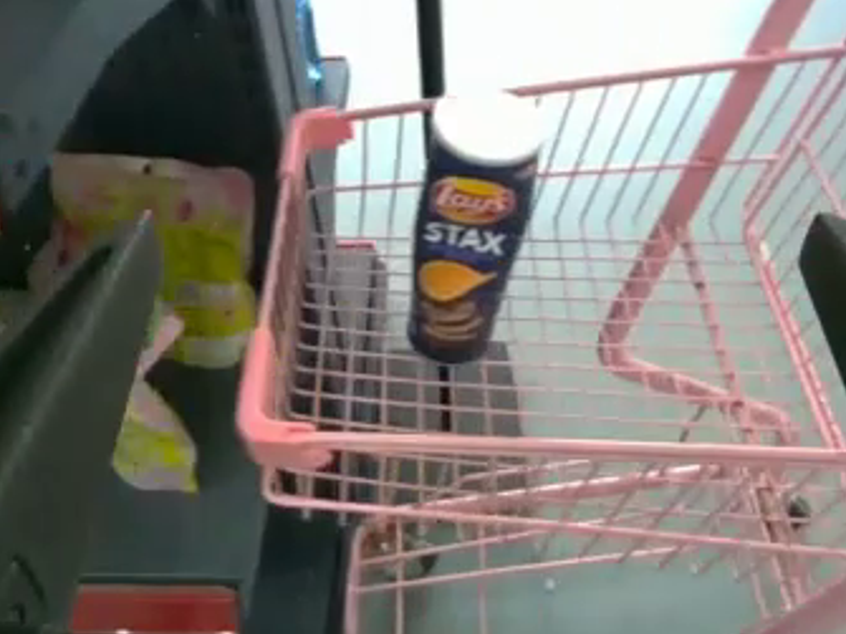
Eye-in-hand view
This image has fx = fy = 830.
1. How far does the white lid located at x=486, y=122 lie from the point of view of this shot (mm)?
Its depth is about 498 mm.
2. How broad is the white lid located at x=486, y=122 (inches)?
About 2.6 in, judging by the image.
